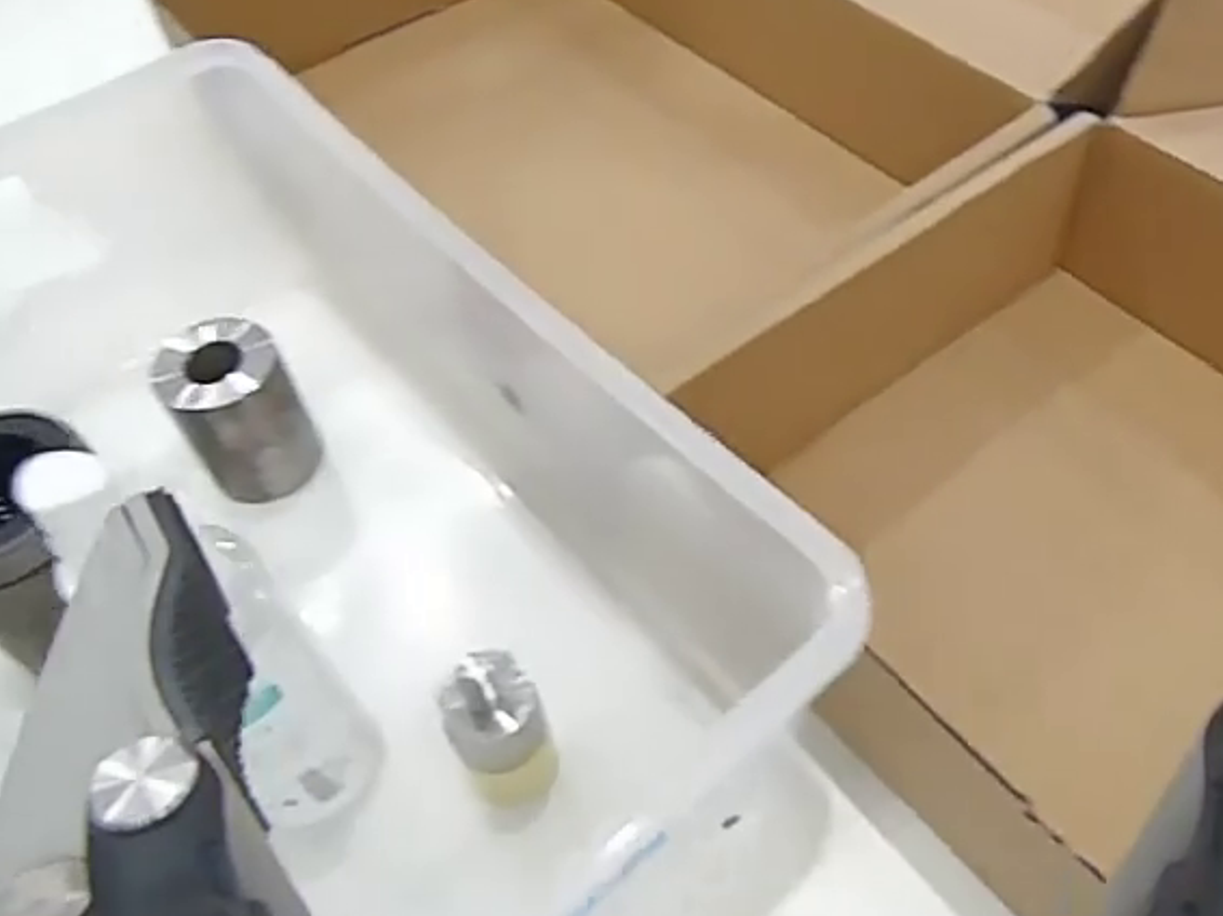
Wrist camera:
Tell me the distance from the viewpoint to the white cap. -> Around 18.3 centimetres
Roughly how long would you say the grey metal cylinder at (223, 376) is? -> Around 6.0 centimetres
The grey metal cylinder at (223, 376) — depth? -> Around 33.0 centimetres
